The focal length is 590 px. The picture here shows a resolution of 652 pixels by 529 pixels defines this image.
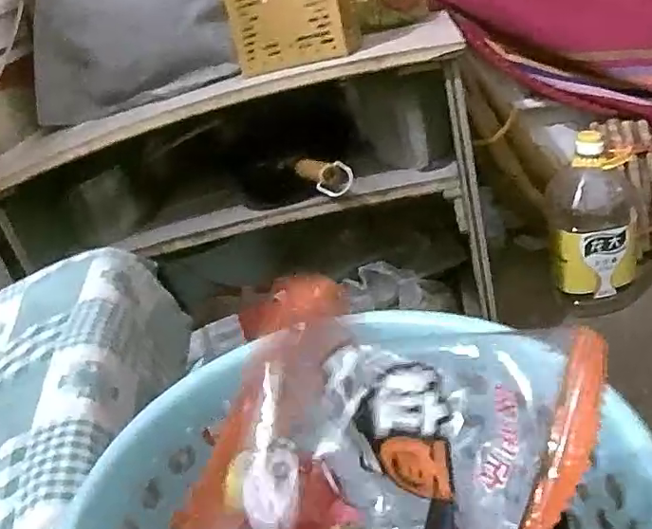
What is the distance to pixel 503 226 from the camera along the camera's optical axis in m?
1.147

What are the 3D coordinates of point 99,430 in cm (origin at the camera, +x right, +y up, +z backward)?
(-14.4, -9.3, -33.1)

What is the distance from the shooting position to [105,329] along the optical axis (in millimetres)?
429

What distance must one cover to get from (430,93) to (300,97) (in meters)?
0.283

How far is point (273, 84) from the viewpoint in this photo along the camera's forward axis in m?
0.719

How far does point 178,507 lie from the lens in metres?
0.271

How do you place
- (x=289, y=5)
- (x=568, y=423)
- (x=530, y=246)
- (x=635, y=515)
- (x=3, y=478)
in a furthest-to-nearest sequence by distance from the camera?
1. (x=530, y=246)
2. (x=289, y=5)
3. (x=3, y=478)
4. (x=635, y=515)
5. (x=568, y=423)

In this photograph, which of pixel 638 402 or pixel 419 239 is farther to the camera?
pixel 419 239

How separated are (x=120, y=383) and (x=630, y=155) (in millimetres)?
853

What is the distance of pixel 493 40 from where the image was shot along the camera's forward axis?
102.8 cm

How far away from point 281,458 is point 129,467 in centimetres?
14.9

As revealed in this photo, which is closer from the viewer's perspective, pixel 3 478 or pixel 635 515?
pixel 635 515

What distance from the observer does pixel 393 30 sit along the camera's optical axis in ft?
2.775

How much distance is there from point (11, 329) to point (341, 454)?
1.502 ft

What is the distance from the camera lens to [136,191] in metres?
0.972

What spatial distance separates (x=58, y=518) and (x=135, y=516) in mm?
50

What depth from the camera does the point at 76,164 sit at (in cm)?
95.1

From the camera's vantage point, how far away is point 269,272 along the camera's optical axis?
43.02 inches

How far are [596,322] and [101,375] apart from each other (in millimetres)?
888

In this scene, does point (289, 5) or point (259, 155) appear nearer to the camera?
point (289, 5)

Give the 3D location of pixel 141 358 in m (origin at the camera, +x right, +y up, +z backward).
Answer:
(-0.149, -0.068, -0.447)

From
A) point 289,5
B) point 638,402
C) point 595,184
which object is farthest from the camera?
point 595,184

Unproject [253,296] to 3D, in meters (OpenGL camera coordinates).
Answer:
(-0.133, -0.055, -1.071)
